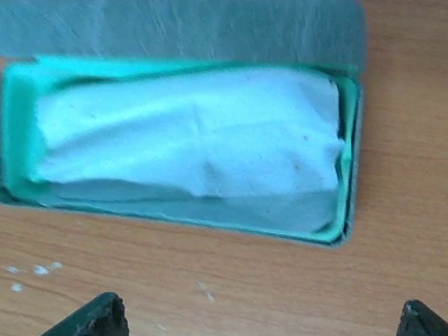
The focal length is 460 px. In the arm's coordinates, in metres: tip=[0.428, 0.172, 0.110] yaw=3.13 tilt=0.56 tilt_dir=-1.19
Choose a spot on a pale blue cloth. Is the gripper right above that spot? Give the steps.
Pale blue cloth: at (193, 130)
Spot straight below the gripper: (313, 250)
Error right in the image ≈ -0.051 m
Error up in the image ≈ 0.047 m
Image right, in the arm's axes = (cos(yaw), sin(yaw)) = (cos(3.13), sin(3.13)) = (-1.000, 0.012)
Image up, in the arm's axes = (-sin(yaw), cos(yaw)) = (-0.012, -1.000)
Move = error right × image right + error up × image up = -0.051 × (-1.000, 0.012) + 0.047 × (-0.012, -1.000) = (0.050, -0.048) m
Target = tip + move = (0.428, 0.172) + (0.050, -0.048) = (0.478, 0.124) m
Distance to move = √(0.050² + (-0.048)²) = 0.069 m
Lined up (within 0.02 m)? 0.069 ≥ 0.02, so no
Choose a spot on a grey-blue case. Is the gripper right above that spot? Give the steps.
Grey-blue case: at (174, 26)
Spot straight below the gripper: (313, 250)
Error right in the image ≈ -0.026 m
Error up in the image ≈ 0.067 m
Image right, in the arm's axes = (cos(yaw), sin(yaw)) = (cos(3.13), sin(3.13)) = (-1.000, 0.012)
Image up, in the arm's axes = (-sin(yaw), cos(yaw)) = (-0.012, -1.000)
Move = error right × image right + error up × image up = -0.026 × (-1.000, 0.012) + 0.067 × (-0.012, -1.000) = (0.025, -0.067) m
Target = tip + move = (0.428, 0.172) + (0.025, -0.067) = (0.453, 0.105) m
Distance to move = √(0.025² + (-0.067)²) = 0.072 m
Lined up (within 0.02 m)? 0.072 ≥ 0.02, so no
